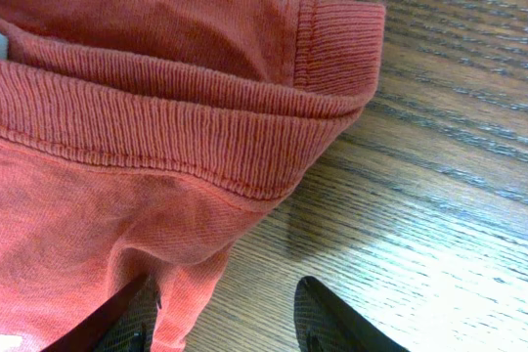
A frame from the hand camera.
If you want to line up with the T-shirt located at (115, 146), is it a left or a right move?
Left
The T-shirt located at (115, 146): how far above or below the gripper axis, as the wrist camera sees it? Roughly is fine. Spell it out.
Up four centimetres
